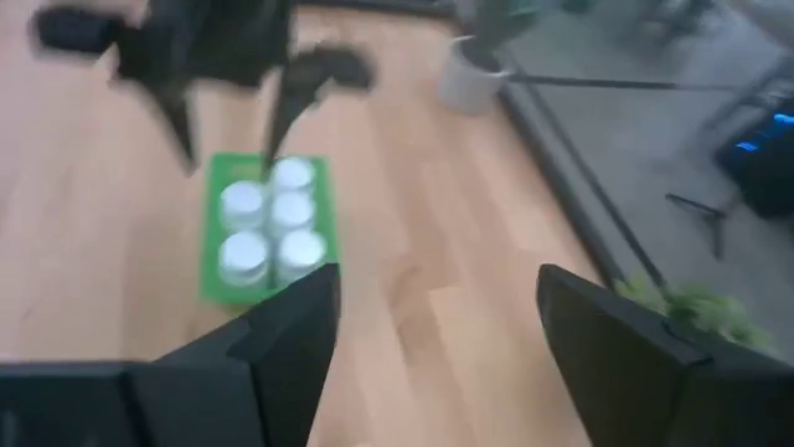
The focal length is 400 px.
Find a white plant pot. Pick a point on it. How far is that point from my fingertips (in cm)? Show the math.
Where the fingertips would meet: pixel (436, 291), depth ≈ 10.9 cm
White plant pot: pixel (469, 85), depth ≈ 59.2 cm
Forward = object depth - fingertip depth = 59.2 - 10.9 = 48.3 cm
Right of the fingertips ≈ 9.5 cm
Down from the fingertips ≈ -22.1 cm
Total distance = √(forward² + right² + down²) = √(48.3² + 9.5² + (-22.1)²) = 54.0 cm
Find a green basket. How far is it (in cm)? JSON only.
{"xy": [232, 167], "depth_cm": 39.8}
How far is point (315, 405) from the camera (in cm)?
8.9
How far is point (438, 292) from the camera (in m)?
0.445
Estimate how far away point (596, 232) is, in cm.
54.5
